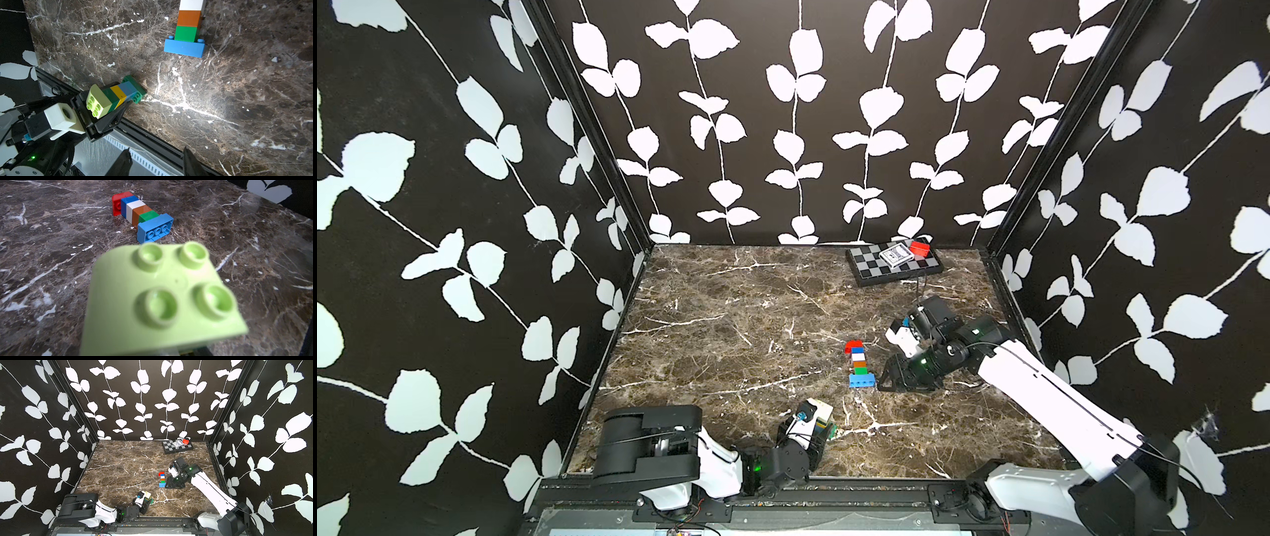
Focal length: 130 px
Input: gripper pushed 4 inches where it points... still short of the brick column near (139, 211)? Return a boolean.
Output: true
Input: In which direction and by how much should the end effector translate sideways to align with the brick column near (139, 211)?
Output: 0.4 inches left
